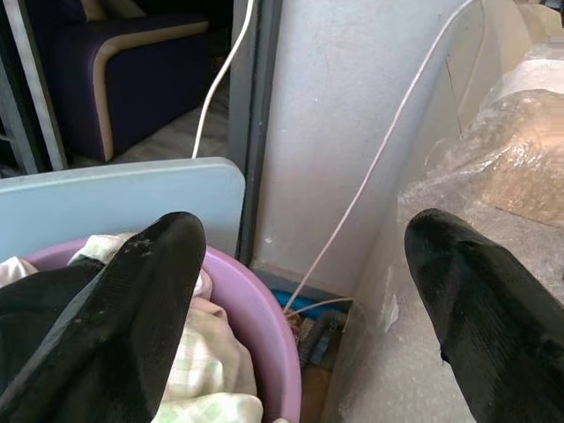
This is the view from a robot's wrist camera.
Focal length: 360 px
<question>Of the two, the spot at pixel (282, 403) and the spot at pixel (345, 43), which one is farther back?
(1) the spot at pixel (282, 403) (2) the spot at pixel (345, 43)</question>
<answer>2</answer>
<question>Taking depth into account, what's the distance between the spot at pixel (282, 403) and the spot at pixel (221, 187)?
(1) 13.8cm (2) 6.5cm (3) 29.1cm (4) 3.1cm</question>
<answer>3</answer>
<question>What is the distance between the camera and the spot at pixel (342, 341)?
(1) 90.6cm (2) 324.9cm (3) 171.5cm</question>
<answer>1</answer>
